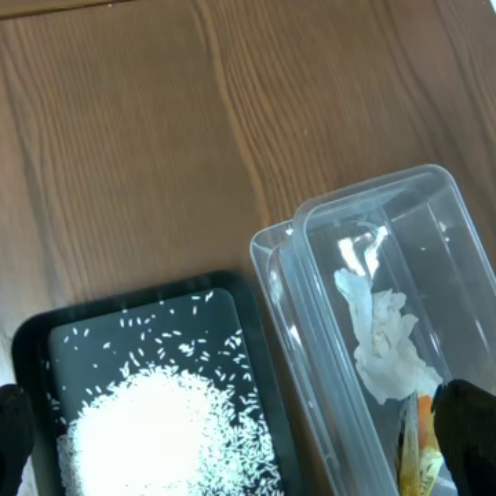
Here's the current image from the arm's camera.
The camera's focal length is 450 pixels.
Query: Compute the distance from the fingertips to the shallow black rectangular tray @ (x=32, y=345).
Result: Looks like 0.313 m.
